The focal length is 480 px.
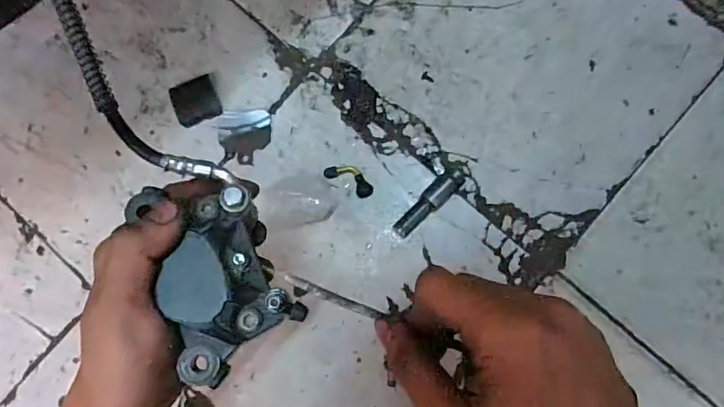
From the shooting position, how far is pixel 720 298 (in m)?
0.437

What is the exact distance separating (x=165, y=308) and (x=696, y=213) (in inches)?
18.30

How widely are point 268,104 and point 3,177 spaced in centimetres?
28.1

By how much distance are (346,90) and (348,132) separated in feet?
0.145

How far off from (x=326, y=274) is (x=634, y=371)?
0.293 m

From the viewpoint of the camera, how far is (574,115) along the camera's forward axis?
46.5 cm

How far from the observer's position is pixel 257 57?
1.593 ft

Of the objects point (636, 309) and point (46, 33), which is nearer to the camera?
point (636, 309)

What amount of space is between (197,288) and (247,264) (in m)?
0.028

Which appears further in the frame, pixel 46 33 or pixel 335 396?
pixel 46 33

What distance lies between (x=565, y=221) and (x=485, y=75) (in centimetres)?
16.1

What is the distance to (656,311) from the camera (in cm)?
43.6

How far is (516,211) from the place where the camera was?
454 millimetres

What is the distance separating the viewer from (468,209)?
45.7 centimetres

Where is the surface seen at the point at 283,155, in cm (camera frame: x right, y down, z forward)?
(-7.7, -4.7, 47.0)

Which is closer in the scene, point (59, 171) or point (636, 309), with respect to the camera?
point (636, 309)

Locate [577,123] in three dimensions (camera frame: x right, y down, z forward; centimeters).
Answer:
(20.9, -7.8, 46.3)

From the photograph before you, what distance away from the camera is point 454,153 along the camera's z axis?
1.520 feet

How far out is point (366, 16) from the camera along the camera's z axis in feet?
1.594

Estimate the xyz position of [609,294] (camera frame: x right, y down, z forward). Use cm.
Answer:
(22.8, 8.3, 43.8)

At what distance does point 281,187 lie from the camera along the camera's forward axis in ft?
1.509
